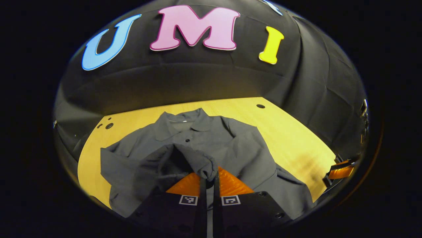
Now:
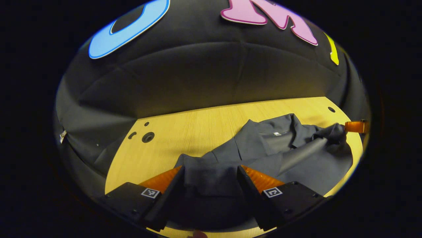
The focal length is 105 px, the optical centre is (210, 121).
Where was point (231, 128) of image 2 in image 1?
[156, 118]
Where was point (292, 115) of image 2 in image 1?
[200, 109]
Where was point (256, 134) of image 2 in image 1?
[166, 120]
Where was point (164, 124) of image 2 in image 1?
[120, 119]
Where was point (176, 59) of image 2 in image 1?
[127, 77]
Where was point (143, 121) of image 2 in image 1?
[108, 116]
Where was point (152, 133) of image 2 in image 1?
[112, 124]
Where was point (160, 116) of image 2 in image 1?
[119, 113]
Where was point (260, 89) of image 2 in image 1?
[180, 93]
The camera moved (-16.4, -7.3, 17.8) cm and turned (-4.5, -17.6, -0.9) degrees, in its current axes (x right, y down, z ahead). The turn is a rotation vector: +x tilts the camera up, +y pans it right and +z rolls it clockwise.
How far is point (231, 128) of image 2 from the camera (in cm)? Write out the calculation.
Match in image 1: (156, 118)
Lens distortion: too large to triangulate
Depth by eye ≈ 30.0 cm
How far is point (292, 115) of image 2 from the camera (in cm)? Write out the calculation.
Match in image 1: (200, 109)
Lens distortion: too large to triangulate
Depth by eye ≈ 26.6 cm
